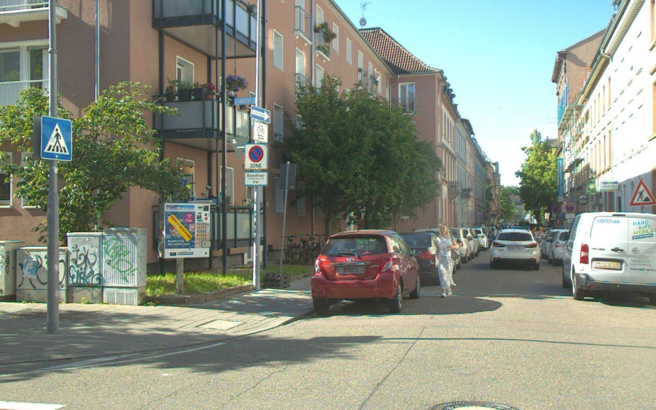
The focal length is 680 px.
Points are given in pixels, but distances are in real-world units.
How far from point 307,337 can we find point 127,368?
2.89 m

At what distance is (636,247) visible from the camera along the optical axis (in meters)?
13.8

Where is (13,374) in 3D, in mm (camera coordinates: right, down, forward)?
(-3544, 1824, 7779)

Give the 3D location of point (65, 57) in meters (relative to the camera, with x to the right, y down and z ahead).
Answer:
(-6.75, -3.63, 17.77)

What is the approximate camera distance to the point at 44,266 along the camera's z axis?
13.4 metres

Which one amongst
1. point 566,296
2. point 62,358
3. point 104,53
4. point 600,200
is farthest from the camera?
point 600,200

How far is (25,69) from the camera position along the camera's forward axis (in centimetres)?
1836

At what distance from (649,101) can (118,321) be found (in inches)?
1002

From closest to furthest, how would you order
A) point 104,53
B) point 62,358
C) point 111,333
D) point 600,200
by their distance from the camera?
point 62,358 < point 111,333 < point 104,53 < point 600,200

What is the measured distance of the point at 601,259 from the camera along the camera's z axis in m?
13.9

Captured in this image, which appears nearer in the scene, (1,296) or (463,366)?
(463,366)

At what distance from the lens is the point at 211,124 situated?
1780 centimetres

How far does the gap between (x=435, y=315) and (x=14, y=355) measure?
6680 mm

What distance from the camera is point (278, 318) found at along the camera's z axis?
12.2 meters

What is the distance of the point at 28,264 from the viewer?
13.6m

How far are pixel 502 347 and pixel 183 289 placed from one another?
7278 millimetres

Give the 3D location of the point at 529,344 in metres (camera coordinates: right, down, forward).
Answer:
(2.64, 1.74, 8.81)

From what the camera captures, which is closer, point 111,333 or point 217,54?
point 111,333

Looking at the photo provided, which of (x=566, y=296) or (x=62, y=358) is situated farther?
(x=566, y=296)

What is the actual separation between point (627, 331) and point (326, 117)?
17081mm

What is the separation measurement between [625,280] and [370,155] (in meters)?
13.4

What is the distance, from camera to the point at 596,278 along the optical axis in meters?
14.1

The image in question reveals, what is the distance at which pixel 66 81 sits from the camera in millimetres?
17747
